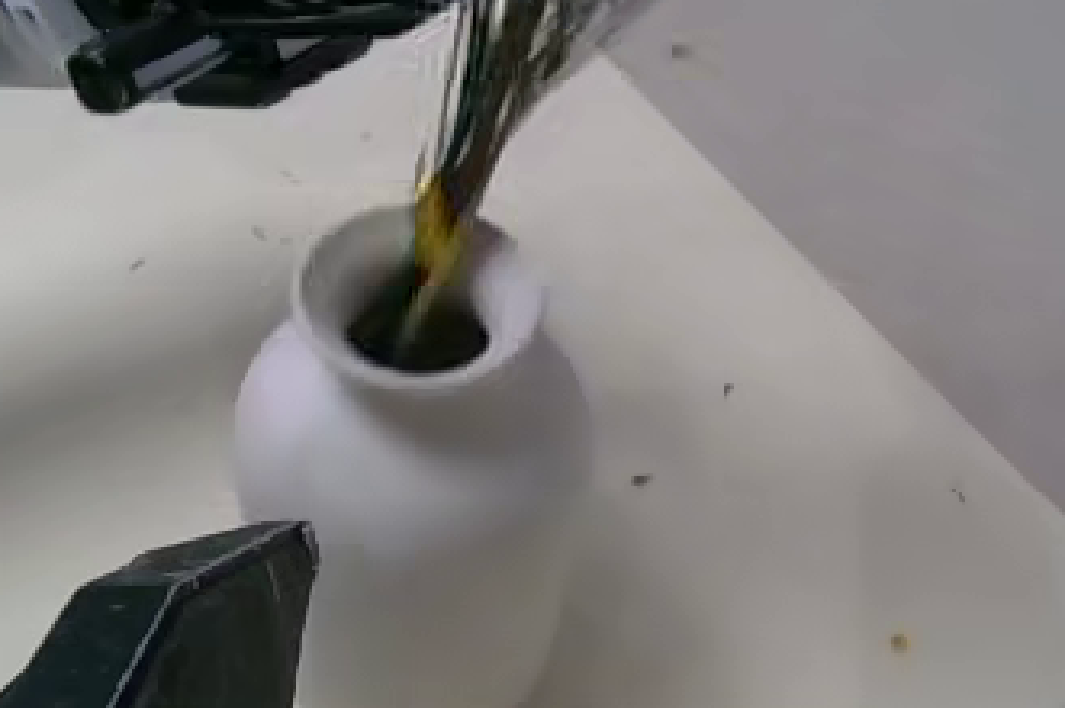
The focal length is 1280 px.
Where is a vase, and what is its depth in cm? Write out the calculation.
Position in the image: (439, 481)
Edges: (239, 484), (587, 484)
Size in the image = 587 - 239 = 348 px
Real size ≈ 7.1 cm
Distance from the camera = focal length · real size / size in the image = 1280 · 7.1 / 348 = 26.1 cm
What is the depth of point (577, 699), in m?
0.349
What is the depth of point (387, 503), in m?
0.249
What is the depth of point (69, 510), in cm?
35.9
